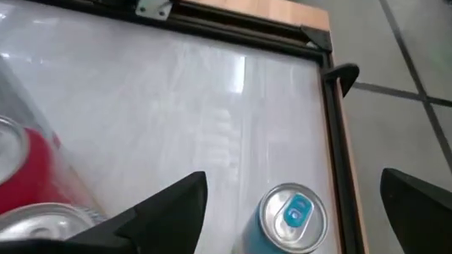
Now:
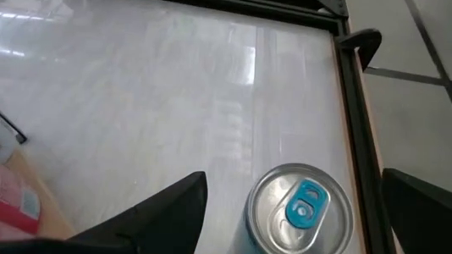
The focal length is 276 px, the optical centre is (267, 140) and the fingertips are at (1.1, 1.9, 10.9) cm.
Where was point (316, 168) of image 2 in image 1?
[304, 187]
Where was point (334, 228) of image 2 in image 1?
[316, 226]
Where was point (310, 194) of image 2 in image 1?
[300, 204]
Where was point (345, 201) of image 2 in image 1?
[323, 209]
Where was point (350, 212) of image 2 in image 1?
[326, 216]
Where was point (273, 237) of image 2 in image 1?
[276, 232]
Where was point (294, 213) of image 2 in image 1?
[289, 217]
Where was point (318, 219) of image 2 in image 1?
[305, 221]
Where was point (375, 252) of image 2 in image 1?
[347, 246]
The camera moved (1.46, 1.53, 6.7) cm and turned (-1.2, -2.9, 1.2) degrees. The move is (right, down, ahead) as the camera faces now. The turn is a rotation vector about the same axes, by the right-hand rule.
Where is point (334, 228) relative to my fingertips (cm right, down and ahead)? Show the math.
In image 1: (316, 226)
Lens distortion: small
With the camera's turn undone = (316, 226) rotated by (1.2, 2.9, -1.2) degrees = (332, 219)
Disparity in y = 219 - 228 = -9 px, too small to triangulate
Depth ≈ 13.4 cm
Right of the camera = (x - centre x) × depth / focal length = (334 - 267) × 13.4 / 276 = 3.3 cm
Down from the camera = (y - centre y) × depth / focal length = (228 - 140) × 13.4 / 276 = 4.3 cm
Offset = (right, down, depth) - fingertips = (3.3, 4.3, 13.4) - (1.1, 1.9, 10.9) = (2.2, 2.4, 2.5) cm
If I closed now, would that point be between the fingertips? no
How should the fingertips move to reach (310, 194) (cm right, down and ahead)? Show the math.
In image 1: (300, 204)
Lens distortion: small
With the camera's turn undone = (300, 204) rotated by (1.2, 2.9, -1.2) degrees = (315, 198)
Disparity in x = 315 - 310 = 5 px, too small to triangulate
Depth ≈ 14.1 cm
Right of the camera = (x - centre x) × depth / focal length = (310 - 267) × 14.1 / 276 = 2.2 cm
Down from the camera = (y - centre y) × depth / focal length = (194 - 140) × 14.1 / 276 = 2.8 cm
Offset = (right, down, depth) - fingertips = (2.2, 2.8, 14.1) - (1.1, 1.9, 10.9) = (1.1, 0.9, 3.2) cm
If I closed now, would that point be between the fingertips? no
